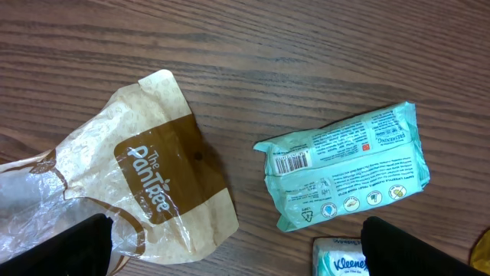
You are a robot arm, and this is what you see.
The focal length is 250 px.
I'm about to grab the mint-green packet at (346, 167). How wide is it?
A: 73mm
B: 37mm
A
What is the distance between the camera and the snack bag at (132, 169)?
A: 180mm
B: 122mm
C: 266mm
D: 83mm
A
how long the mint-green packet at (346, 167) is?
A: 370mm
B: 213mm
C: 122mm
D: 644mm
C
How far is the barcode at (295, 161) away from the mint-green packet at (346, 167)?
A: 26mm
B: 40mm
B
